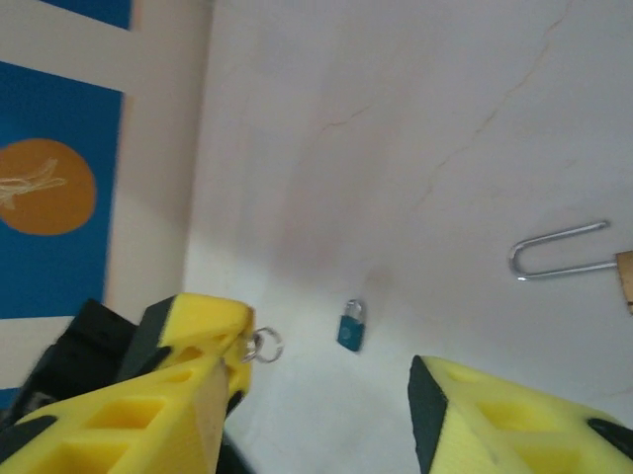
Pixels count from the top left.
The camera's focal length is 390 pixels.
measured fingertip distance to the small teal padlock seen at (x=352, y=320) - 24.7 centimetres
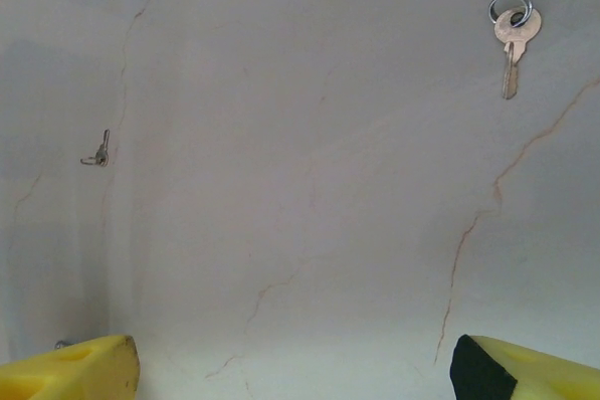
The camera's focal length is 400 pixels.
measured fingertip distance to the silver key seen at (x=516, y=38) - 14.8 centimetres
